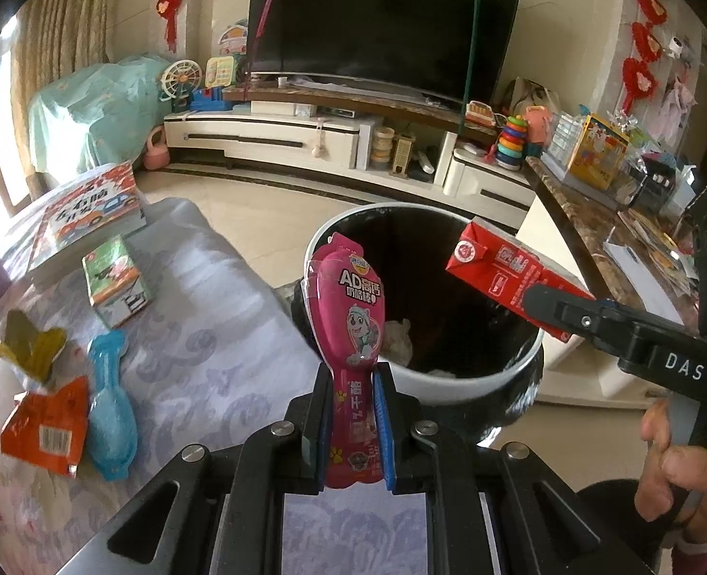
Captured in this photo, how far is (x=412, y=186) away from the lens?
3.824ft

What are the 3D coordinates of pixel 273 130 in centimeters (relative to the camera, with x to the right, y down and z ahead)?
(-33.1, -65.5, 109.7)

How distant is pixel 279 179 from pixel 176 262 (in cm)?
113.8

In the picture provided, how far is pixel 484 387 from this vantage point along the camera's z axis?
0.18 metres

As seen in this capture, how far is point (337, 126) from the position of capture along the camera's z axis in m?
1.06

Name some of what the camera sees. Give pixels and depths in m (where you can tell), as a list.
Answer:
- round trash bin [446, 386]: 0.173 m
- book [90, 218]
- pink AD snack wrapper [350, 318]: 0.111 m
- blue wrapper [109, 410]: 0.133 m
- green box [114, 280]: 0.186 m
- orange packet [47, 429]

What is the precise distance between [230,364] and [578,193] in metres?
1.01

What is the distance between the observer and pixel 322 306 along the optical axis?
0.11 meters

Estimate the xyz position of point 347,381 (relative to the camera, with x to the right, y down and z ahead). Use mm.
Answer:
(-2, 34, 105)

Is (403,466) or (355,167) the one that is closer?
(403,466)

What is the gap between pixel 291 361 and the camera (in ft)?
0.63

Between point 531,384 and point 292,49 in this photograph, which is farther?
point 292,49

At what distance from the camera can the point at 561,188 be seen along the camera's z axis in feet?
2.28

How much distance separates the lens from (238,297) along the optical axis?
223mm

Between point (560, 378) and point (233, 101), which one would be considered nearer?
point (560, 378)

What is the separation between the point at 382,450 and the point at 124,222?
0.33m

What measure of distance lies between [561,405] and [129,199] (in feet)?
3.77

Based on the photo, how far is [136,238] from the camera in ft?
0.84
